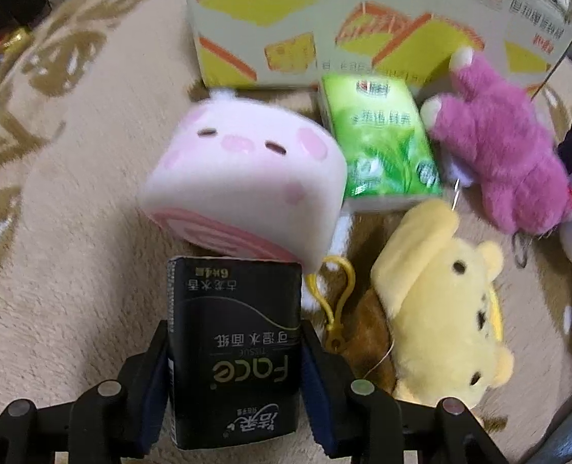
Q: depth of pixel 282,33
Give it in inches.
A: Looks like 5.5in.
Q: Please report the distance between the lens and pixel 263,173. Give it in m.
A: It's 0.103m away.
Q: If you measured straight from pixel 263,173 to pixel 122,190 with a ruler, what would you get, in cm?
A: I'd say 9.4cm.
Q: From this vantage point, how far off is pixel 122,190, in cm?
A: That's 15.2cm.
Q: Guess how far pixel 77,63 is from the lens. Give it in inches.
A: 7.9in.
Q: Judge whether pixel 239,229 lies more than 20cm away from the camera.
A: no
